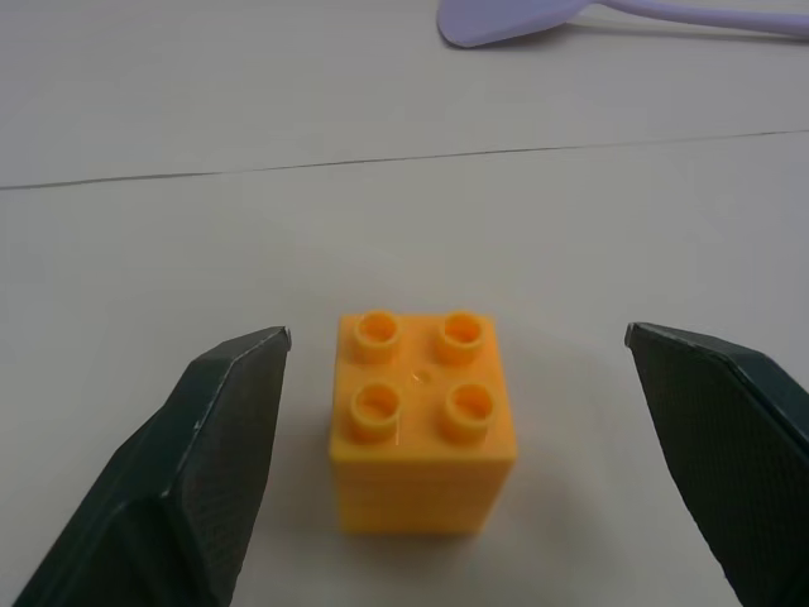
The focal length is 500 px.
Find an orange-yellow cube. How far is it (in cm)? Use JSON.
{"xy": [422, 449], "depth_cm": 8.1}
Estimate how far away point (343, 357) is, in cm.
9.2
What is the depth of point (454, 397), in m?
0.09
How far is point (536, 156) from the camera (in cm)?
19.7
